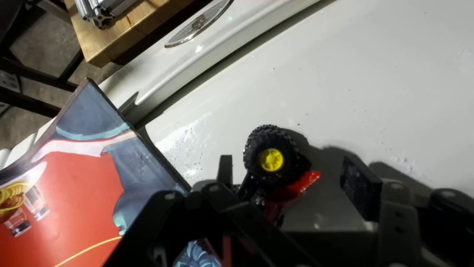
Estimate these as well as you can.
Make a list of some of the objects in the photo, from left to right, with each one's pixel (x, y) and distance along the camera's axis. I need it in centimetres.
1. red illustrated board: [69, 201]; 23.9 cm
2. wooden table: [99, 47]; 43.8 cm

